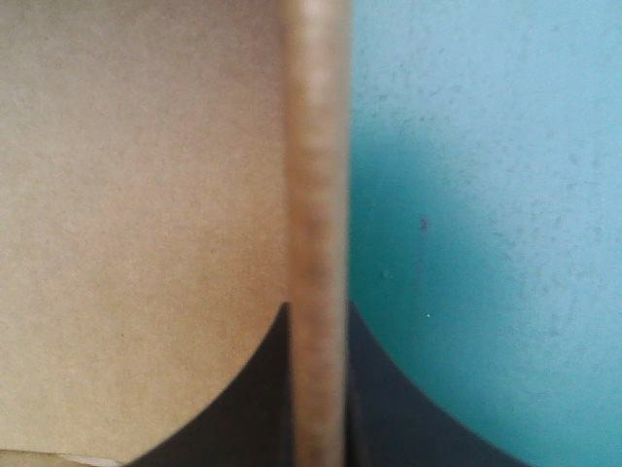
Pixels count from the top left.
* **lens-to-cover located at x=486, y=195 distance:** 26.8 centimetres
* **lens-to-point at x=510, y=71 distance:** 26.4 centimetres
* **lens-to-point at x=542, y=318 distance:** 25.9 centimetres
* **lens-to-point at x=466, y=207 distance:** 27.1 centimetres
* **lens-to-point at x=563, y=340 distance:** 25.6 centimetres
